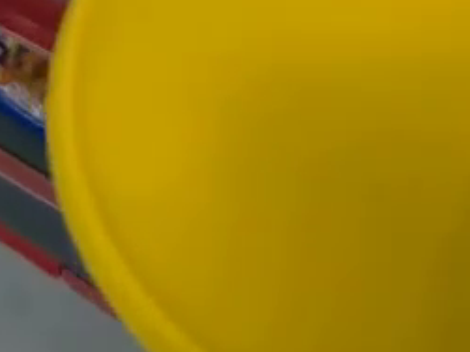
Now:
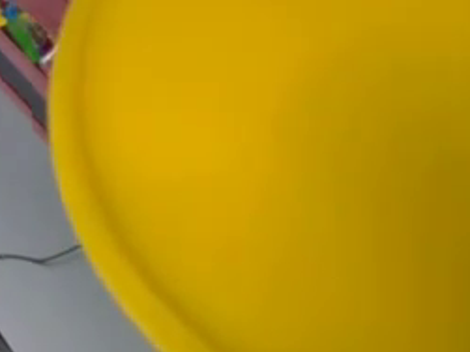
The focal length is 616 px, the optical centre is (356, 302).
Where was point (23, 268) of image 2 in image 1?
out of view
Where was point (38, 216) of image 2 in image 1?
out of view
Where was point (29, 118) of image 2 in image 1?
out of view
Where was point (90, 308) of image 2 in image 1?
out of view
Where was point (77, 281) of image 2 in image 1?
out of view
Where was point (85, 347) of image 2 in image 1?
out of view
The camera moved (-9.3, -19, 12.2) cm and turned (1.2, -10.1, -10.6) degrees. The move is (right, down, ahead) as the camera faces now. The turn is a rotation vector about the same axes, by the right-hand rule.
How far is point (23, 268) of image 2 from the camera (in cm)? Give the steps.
Same point in image 1: out of view, so can't triangulate
Depth ≈ 145.9 cm
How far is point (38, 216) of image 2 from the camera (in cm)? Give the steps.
Same point in image 1: out of view, so can't triangulate
Depth ≈ 147.7 cm
